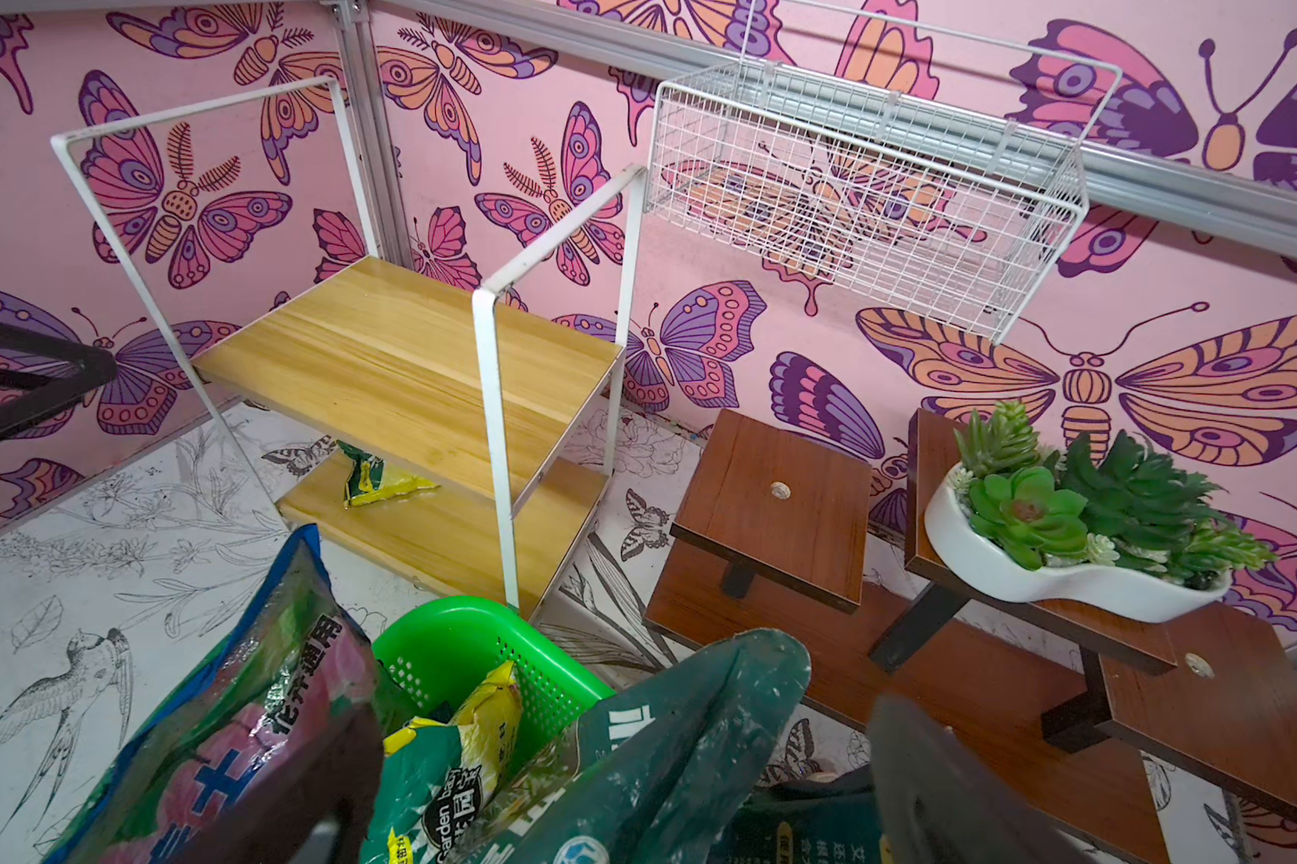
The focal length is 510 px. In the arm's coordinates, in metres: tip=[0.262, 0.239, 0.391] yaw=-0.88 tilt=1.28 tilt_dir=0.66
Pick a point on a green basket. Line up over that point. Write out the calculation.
Green basket: at (448, 641)
Where the gripper would land: (596, 854)
Error right in the image ~ -0.115 m
Error up in the image ~ 0.162 m
Image right, in the arm's axes = (cos(yaw), sin(yaw)) = (cos(-0.88), sin(-0.88)) = (0.637, -0.771)
Image up, in the arm's axes = (-sin(yaw), cos(yaw)) = (0.771, 0.637)
Move = error right * image right + error up * image up = -0.115 * (0.637, -0.771) + 0.162 * (0.771, 0.637) = (0.052, 0.192) m
New position = tip + move = (0.262, 0.239) + (0.052, 0.192) = (0.314, 0.431) m
Length of the move = sqrt(0.052**2 + 0.192**2) = 0.199 m
Lined up to begin with (within 0.02 m)? 0.199 >= 0.02, so no
